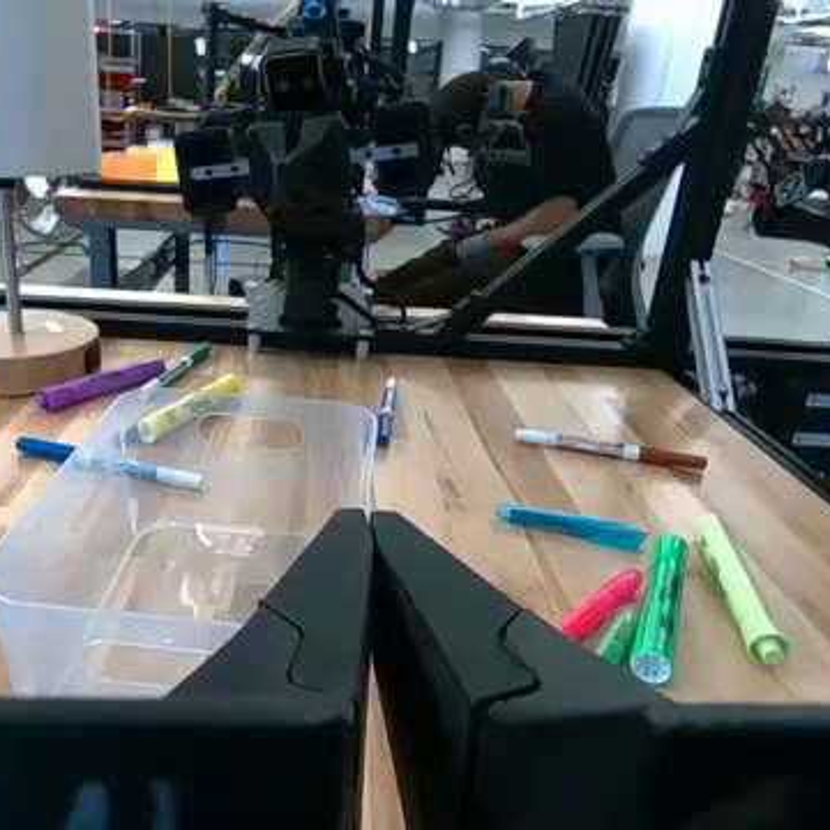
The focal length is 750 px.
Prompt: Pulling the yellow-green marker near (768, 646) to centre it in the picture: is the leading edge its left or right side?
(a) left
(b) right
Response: (a)

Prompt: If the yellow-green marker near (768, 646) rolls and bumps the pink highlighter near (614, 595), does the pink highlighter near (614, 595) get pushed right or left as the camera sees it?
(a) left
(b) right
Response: (a)

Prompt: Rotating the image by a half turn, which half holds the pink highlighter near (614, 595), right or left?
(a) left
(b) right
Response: (a)

